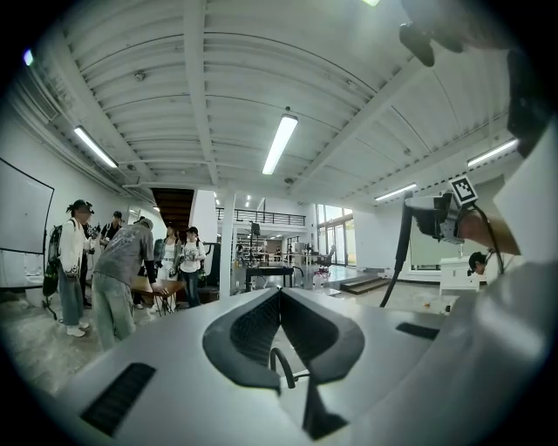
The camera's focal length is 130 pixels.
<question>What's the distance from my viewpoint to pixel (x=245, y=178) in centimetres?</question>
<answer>304 cm</answer>
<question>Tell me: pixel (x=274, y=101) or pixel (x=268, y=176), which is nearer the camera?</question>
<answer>pixel (x=274, y=101)</answer>
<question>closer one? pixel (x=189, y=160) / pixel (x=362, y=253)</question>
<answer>pixel (x=189, y=160)</answer>
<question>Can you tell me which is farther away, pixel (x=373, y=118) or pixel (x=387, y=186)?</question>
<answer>pixel (x=387, y=186)</answer>
